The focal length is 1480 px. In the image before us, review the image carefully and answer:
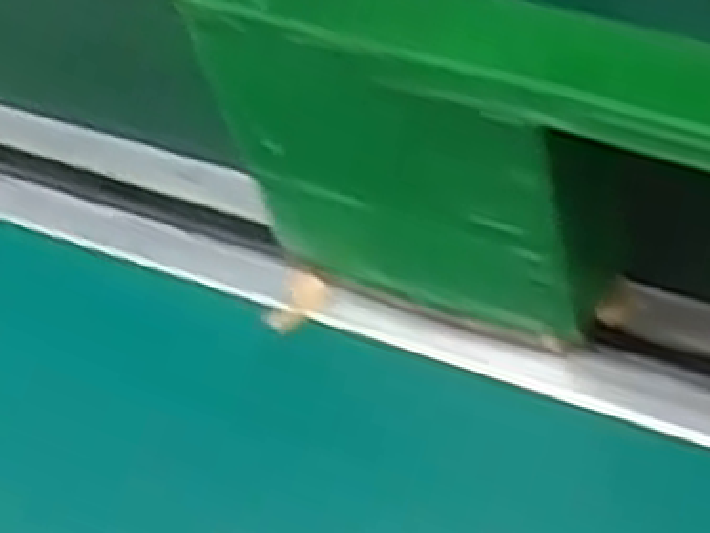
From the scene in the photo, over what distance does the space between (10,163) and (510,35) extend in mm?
213

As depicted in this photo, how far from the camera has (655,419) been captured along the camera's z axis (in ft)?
1.276

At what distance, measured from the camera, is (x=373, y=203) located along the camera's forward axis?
376 millimetres

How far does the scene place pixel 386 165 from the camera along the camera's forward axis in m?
0.362

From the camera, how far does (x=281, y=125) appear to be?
14.60 inches

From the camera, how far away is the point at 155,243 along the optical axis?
1.468ft

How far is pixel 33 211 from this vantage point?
18.04 inches

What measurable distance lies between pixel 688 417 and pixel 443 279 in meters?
0.075

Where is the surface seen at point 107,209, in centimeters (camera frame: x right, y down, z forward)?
(-7.4, -1.7, 45.6)

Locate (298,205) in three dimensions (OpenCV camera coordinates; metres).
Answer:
(-0.015, -0.016, 0.392)

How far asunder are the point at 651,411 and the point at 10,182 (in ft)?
0.684

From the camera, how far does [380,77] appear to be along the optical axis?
323 millimetres

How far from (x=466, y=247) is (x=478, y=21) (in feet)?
0.236

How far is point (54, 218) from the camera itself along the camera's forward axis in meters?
0.459

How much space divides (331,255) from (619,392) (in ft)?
0.280

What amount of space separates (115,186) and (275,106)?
10.9 centimetres

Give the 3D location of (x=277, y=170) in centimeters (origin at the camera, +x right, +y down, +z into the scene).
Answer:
(-2.0, -2.5, 38.4)

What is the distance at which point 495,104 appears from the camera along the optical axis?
0.312 m
